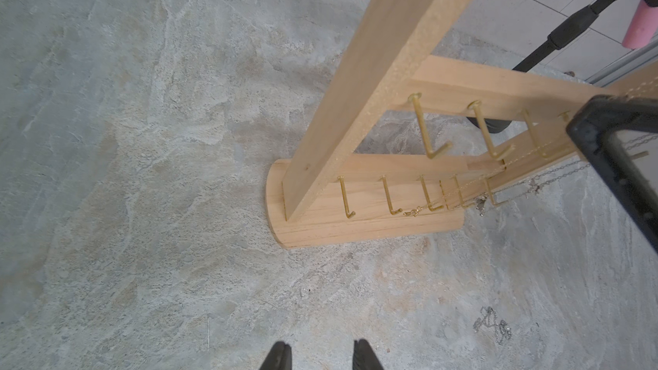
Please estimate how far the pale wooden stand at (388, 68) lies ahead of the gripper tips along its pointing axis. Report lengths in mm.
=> 41 mm
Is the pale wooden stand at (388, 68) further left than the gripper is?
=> No
